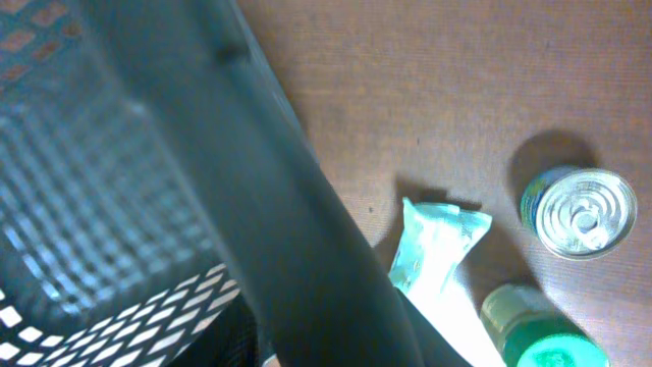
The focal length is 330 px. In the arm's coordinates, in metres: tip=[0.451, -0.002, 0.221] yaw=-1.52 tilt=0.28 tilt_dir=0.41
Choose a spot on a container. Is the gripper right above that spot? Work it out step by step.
Container: at (537, 337)
Spot straight below the gripper: (348, 180)
Gap right in the picture ≈ 0.145 m
Gap up in the picture ≈ -0.105 m
Picture right, in the arm's axes = (cos(yaw), sin(yaw)) = (cos(-1.52), sin(-1.52)) = (0.051, -0.999)
Picture up, in the arm's axes = (-sin(yaw), cos(yaw)) = (0.999, 0.051)
Move = gap right × picture right + gap up × picture up = 0.145 × (0.051, -0.999) + (-0.105) × (0.999, 0.051) = (-0.098, -0.150) m
Target = tip + move = (0.451, -0.002) + (-0.098, -0.150) = (0.353, -0.152) m
Distance to move = √((-0.098)² + (-0.150)²) = 0.179 m
Lined up (within 0.02 m)? 0.179 ≥ 0.02, so no
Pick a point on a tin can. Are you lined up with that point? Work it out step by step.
Tin can: at (578, 202)
Spot straight below the gripper: (348, 180)
Gap right in the picture ≈ 0.189 m
Gap up in the picture ≈ -0.010 m
Picture right, in the arm's axes = (cos(yaw), sin(yaw)) = (cos(-1.52), sin(-1.52)) = (0.051, -0.999)
Picture up, in the arm's axes = (-sin(yaw), cos(yaw)) = (0.999, 0.051)
Move = gap right × picture right + gap up × picture up = 0.189 × (0.051, -0.999) + (-0.010) × (0.999, 0.051) = (0.000, -0.189) m
Target = tip + move = (0.451, -0.002) + (0.000, -0.189) = (0.451, -0.191) m
Distance to move = √(0.000² + (-0.189)²) = 0.189 m
Lined up (within 0.02 m)? 0.189 ≥ 0.02, so no
